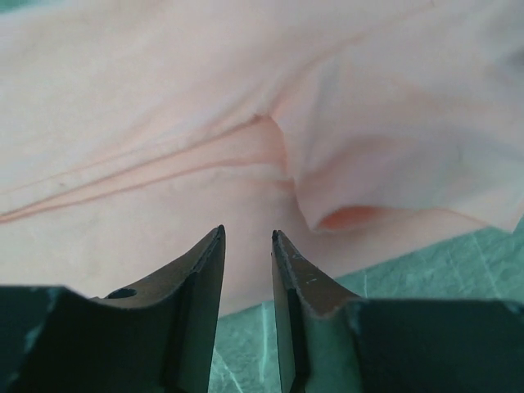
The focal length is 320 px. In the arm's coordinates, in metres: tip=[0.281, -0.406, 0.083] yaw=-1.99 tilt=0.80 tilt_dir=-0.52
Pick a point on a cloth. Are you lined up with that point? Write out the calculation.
Cloth: at (162, 120)
Where the gripper would land if lowered vertically: (241, 216)
Error right in the image ≈ -0.051 m
Error up in the image ≈ 0.063 m
Image right, in the arm's axes = (cos(yaw), sin(yaw)) = (cos(-1.99), sin(-1.99)) = (-0.407, -0.913)
Image up, in the arm's axes = (-sin(yaw), cos(yaw)) = (0.913, -0.407)
Move = error right * image right + error up * image up = -0.051 * (-0.407, -0.913) + 0.063 * (0.913, -0.407) = (0.078, 0.021) m
Goal = tip + move = (0.281, -0.406) + (0.078, 0.021) = (0.359, -0.385) m
Length of the move = sqrt(0.078^2 + 0.021^2) = 0.081 m
Lined up (within 0.02 m)? 0.081 >= 0.02, so no
